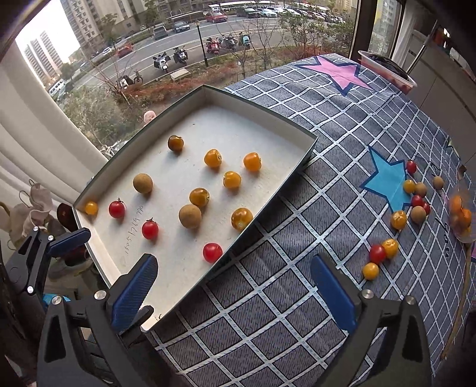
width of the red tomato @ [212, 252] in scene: 2.1 centimeters
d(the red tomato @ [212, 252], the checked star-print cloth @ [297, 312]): 10.9 centimeters
